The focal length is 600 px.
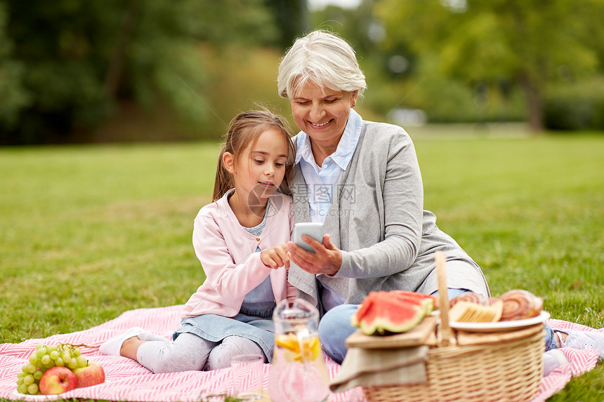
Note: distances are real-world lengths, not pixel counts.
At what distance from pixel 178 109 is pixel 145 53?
284 cm

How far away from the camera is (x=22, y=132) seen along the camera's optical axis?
84.0 ft

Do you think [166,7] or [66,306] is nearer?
[66,306]

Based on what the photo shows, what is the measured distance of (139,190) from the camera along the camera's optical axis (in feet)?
37.3

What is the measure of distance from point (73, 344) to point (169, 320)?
64 centimetres

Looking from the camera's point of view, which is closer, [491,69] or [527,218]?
[527,218]

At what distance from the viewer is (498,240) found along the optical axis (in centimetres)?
644

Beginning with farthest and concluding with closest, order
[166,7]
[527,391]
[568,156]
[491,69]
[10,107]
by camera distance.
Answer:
[491,69] → [166,7] → [10,107] → [568,156] → [527,391]

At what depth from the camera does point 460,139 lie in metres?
27.3

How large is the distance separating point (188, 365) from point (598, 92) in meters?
37.9

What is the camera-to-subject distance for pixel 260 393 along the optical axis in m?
2.61

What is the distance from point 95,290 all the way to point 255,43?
75.2 feet

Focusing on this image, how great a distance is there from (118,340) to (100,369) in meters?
0.50

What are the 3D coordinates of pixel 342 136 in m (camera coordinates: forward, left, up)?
(3.07, -0.21, 0.33)

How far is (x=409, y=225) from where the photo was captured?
2842 mm

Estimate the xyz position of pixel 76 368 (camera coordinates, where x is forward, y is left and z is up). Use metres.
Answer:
(2.88, 1.09, -0.81)

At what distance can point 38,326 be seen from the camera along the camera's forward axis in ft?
13.2

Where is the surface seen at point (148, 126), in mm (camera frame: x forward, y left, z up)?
(27625, 7073, 3431)

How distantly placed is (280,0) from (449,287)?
30.4 m

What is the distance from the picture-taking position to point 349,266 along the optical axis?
2.58m

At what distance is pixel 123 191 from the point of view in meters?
11.3

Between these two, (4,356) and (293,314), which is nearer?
(293,314)

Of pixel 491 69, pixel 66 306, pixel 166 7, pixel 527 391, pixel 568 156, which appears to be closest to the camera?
pixel 527 391
